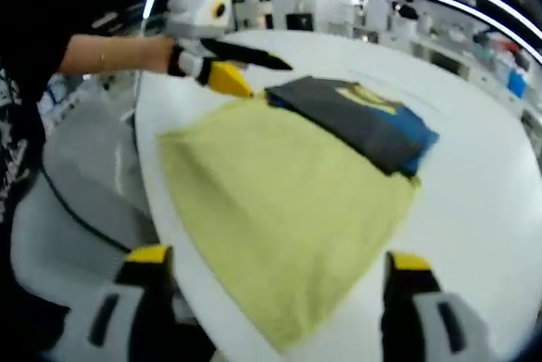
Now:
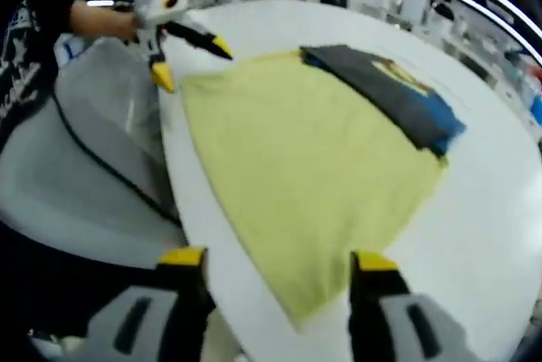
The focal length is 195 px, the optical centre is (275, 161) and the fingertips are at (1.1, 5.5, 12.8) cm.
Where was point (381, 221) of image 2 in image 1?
[353, 255]
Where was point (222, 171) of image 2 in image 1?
[201, 228]
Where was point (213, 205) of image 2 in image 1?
[198, 260]
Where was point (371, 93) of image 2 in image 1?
[335, 126]
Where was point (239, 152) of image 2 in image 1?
[213, 208]
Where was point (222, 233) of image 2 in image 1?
[208, 283]
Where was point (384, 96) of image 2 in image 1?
[349, 125]
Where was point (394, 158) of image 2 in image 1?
[362, 190]
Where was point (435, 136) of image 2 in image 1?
[406, 157]
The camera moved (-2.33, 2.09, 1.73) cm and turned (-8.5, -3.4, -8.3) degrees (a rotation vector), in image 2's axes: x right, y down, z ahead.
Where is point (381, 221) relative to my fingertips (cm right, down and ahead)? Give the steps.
Match in image 1: (353, 255)
Lens distortion: too large to triangulate
Depth ≈ 14.5 cm
Right of the camera ≈ 9.1 cm
Down from the camera ≈ 5.2 cm
Offset = (right, down, depth) - fingertips = (9.1, 5.2, 14.5) - (1.1, 5.5, 12.8) = (8.0, -0.3, 1.7) cm
Between the fingers? no
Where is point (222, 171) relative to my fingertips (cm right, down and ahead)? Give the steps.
Match in image 1: (201, 228)
Lens distortion: too large to triangulate
Depth ≈ 18.2 cm
Right of the camera = (x - centre x) × depth / focal length = (222 - 275) × 18.2 / 195 = -4.9 cm
Down from the camera = (y - centre y) × depth / focal length = (171 - 161) × 18.2 / 195 = 0.9 cm
Offset = (right, down, depth) - fingertips = (-4.9, 0.9, 18.2) - (1.1, 5.5, 12.8) = (-6.0, -4.6, 5.4) cm
Between the fingers? no
